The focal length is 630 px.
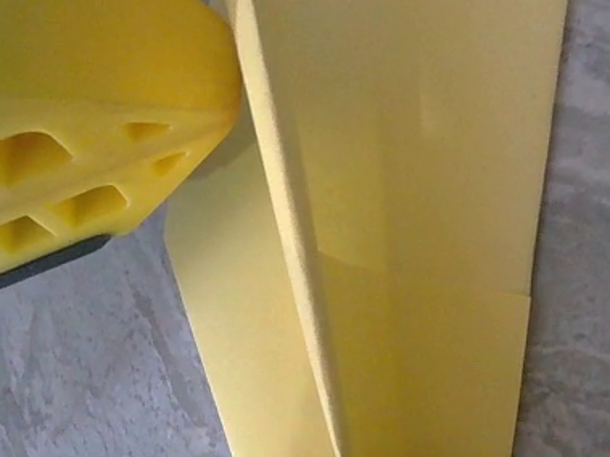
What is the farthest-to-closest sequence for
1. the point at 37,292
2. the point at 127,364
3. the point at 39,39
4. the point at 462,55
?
the point at 37,292 > the point at 127,364 > the point at 462,55 > the point at 39,39

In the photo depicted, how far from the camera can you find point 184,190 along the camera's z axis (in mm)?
147

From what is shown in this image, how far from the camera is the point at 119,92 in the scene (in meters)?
0.081

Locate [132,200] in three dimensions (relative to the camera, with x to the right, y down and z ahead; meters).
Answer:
(-0.027, -0.004, 0.103)

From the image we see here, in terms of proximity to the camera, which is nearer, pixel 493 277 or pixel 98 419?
pixel 493 277

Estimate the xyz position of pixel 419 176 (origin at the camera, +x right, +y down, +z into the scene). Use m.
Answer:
(0.018, -0.008, 0.101)

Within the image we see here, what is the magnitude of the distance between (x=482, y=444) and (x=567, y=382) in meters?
0.015

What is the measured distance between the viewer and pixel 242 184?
0.438ft

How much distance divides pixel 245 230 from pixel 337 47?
0.133ft

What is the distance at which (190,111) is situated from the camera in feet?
0.285

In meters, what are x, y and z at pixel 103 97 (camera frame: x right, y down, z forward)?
(-0.024, -0.016, 0.079)

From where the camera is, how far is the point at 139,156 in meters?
0.092

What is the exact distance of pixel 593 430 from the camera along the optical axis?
0.076m

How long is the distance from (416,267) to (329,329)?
18 mm

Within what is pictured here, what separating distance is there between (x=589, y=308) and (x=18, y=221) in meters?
0.086

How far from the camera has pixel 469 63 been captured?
0.318ft

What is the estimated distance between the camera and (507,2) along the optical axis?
94 mm

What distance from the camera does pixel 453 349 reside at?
0.091 metres

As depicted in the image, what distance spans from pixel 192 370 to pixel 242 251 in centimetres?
3.3

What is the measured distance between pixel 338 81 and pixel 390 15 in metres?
0.015

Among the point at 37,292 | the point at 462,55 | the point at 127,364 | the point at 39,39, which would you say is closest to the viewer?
the point at 39,39

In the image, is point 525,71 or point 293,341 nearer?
point 525,71

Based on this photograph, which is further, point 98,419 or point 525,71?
point 98,419
